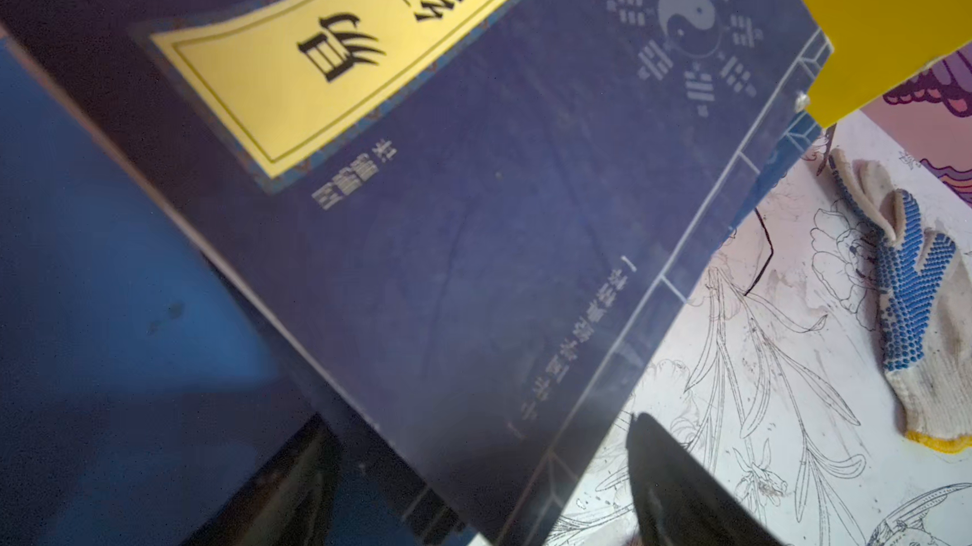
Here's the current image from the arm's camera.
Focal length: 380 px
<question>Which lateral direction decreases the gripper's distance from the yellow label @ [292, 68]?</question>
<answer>left</answer>
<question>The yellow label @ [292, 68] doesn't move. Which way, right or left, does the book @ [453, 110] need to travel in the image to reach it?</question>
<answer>left</answer>
